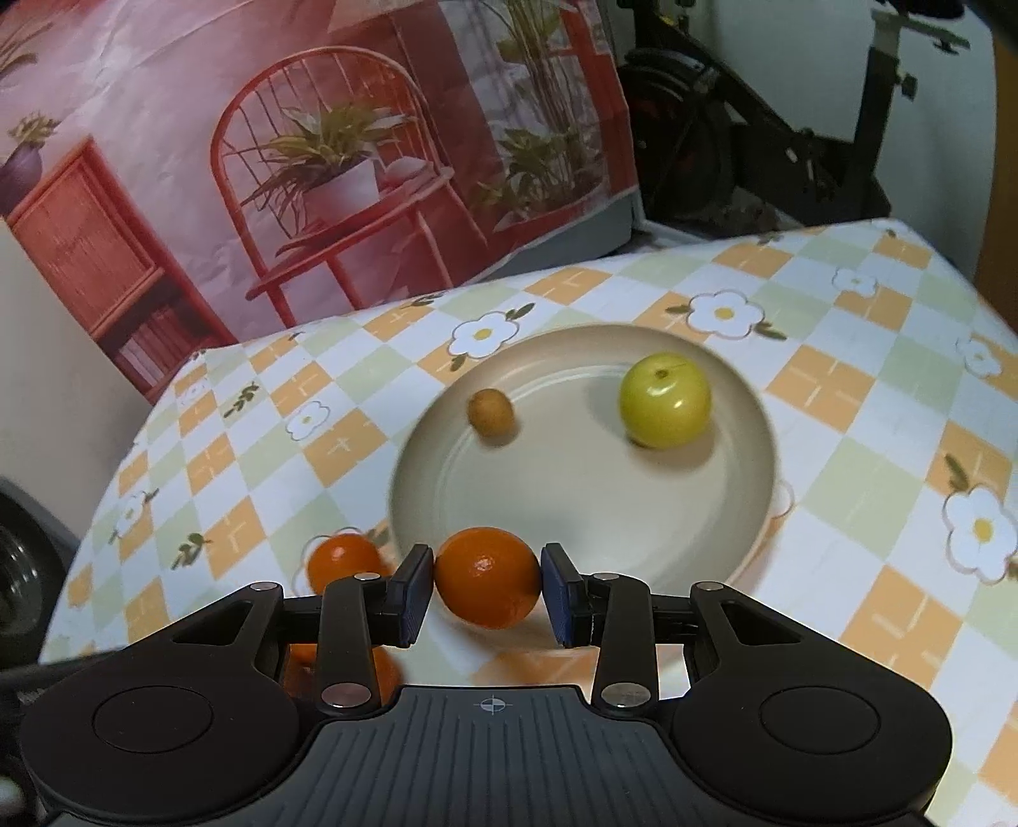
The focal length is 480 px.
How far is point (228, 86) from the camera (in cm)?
51.9
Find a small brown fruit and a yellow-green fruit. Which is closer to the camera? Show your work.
Small brown fruit: at (490, 414), depth ≈ 26.5 cm
Yellow-green fruit: at (665, 400), depth ≈ 20.9 cm
Depths: 20.9 < 26.5
Answer: yellow-green fruit
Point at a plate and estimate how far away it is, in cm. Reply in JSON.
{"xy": [572, 509], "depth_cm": 23.4}
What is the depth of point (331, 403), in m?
0.37
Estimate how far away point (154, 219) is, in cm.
57.4
